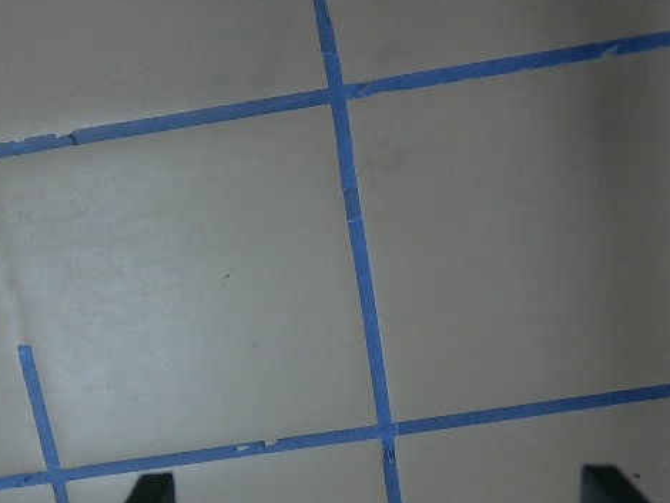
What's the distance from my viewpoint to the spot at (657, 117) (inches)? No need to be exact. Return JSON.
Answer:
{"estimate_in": 17}
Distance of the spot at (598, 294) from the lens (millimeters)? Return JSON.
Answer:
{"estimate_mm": 457}
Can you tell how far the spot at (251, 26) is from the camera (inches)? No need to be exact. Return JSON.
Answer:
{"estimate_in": 17}
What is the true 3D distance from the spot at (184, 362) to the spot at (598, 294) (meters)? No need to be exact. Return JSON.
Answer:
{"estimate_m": 0.29}
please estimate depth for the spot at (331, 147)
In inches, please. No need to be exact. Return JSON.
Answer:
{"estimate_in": 17}
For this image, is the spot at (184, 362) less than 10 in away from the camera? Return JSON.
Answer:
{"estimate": false}
